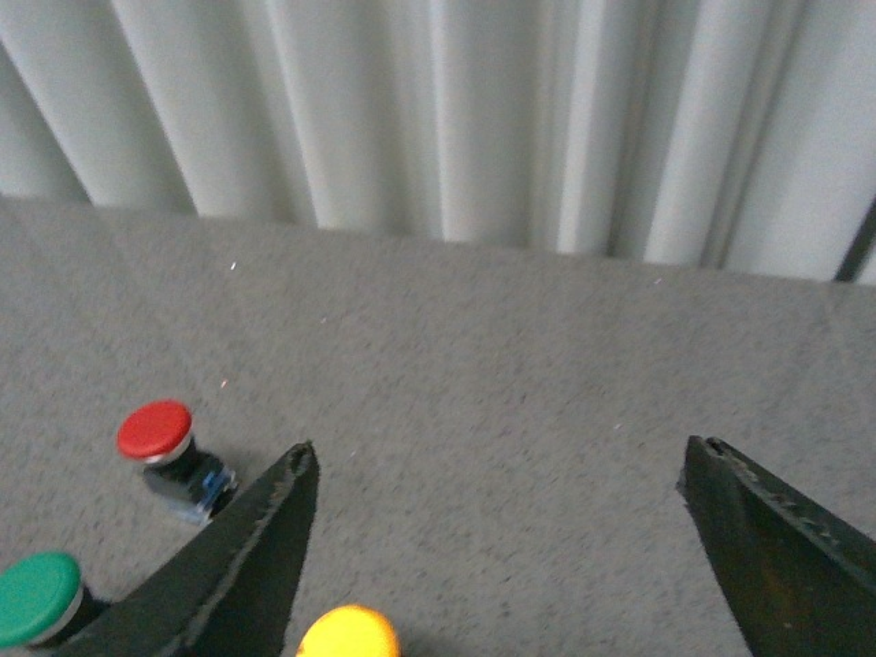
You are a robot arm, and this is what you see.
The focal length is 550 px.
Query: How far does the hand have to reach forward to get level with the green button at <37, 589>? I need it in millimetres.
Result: 63 millimetres
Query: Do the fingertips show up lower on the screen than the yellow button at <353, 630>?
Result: no
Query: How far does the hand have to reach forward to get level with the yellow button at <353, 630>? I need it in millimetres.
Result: 46 millimetres
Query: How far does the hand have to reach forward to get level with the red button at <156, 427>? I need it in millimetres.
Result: 144 millimetres
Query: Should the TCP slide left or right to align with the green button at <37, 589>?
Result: left
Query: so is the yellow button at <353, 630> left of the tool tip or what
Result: yes
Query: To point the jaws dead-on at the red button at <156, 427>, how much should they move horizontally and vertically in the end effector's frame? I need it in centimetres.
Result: 15.5 centimetres left, 11.3 centimetres down
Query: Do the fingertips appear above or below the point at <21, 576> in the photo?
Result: above
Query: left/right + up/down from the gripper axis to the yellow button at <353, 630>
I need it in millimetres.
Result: 40 millimetres left, 130 millimetres down
